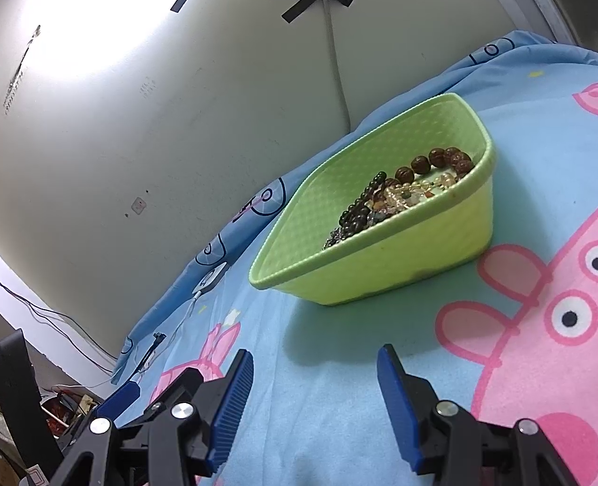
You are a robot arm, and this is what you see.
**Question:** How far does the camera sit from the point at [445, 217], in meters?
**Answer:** 0.113 m

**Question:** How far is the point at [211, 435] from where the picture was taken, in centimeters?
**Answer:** 6.5 cm

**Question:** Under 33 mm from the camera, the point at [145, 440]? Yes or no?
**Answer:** No

